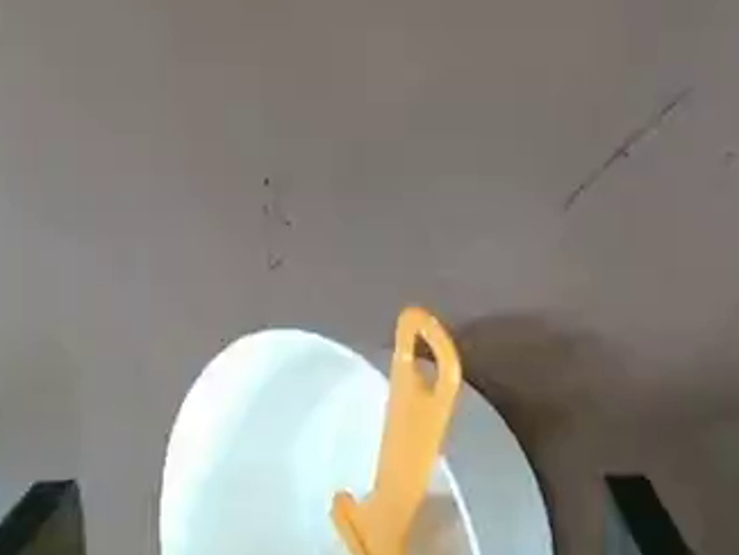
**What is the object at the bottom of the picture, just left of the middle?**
It is a white, rounded container that looks like a bowl or cup.

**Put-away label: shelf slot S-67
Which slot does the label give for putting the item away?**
Slot S-67

**How far is the point near (401, 467) to the spot at pixel (44, 456)? Answer in a sentence.**
The distance is about 0.260m.

**Checking: how far is the point near (401, 467) from my camera right now? Tell me briefly.**
Roughly 0.208m from the viewpoint.

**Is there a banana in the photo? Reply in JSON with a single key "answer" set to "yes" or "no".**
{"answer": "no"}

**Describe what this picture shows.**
A white, rounded container with an orange handled object in it sits on a marked, greyish-brown surface, with dark gripper tips at the lower corners.

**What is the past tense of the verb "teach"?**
Taught

